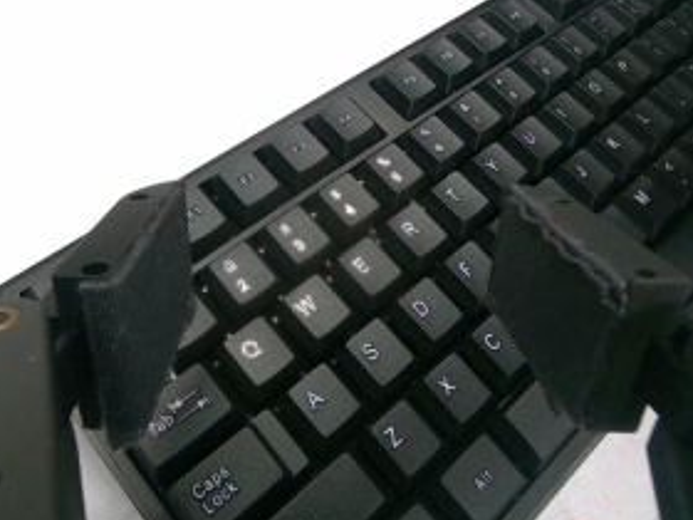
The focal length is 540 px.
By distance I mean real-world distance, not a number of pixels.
| the spot at <449, 102> ↔ the spot at <644, 293> distance | 0.12 m. |
| more distant: the spot at <184, 258> or the spot at <271, 216> | The spot at <271, 216>. |
| the spot at <577, 298> / the spot at <216, 152> distance | 0.13 m. |
| the spot at <389, 30>/the spot at <577, 298> closer to camera | The spot at <577, 298>. |
| the spot at <449, 102> camera distance | 0.18 m. |
| distance from camera to the spot at <216, 152> | 0.18 m. |
